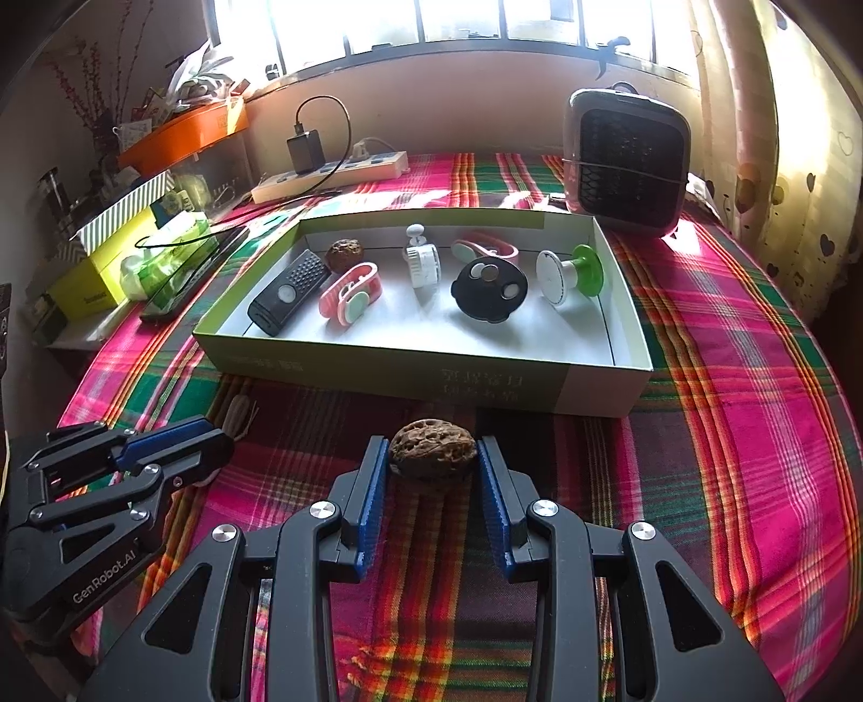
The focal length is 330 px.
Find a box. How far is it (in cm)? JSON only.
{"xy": [421, 372], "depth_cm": 14.1}
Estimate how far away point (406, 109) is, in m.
0.466
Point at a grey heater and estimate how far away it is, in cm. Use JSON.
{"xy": [625, 162], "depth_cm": 20.4}
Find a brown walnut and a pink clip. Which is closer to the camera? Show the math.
Brown walnut: pixel (432, 456), depth ≈ 10.5 cm
Pink clip: pixel (351, 291), depth ≈ 19.7 cm
Comparison: 10.5 < 19.7
Closer to the camera: brown walnut
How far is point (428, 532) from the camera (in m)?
0.119
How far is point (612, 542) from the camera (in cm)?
6.6
